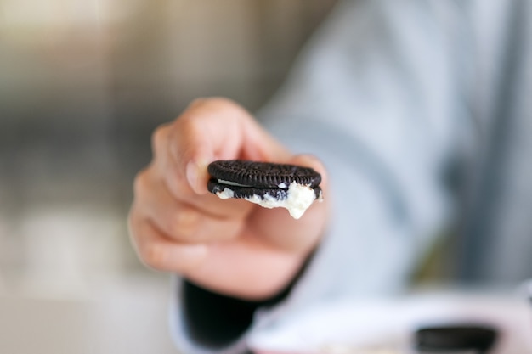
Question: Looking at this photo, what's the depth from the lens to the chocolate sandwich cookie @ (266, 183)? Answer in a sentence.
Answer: Relative to the camera, the chocolate sandwich cookie @ (266, 183) sits at a depth of 356 millimeters.

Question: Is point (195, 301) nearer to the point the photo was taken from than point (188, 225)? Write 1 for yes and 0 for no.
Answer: 0

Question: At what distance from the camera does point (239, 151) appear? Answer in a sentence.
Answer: The z-distance from the camera to point (239, 151) is 479 millimeters.

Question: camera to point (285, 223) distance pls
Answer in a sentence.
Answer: From the lens, point (285, 223) is about 473 millimeters away.

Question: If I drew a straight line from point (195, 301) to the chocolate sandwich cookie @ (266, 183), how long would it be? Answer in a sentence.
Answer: Between point (195, 301) and the chocolate sandwich cookie @ (266, 183), the distance is 187 millimeters.

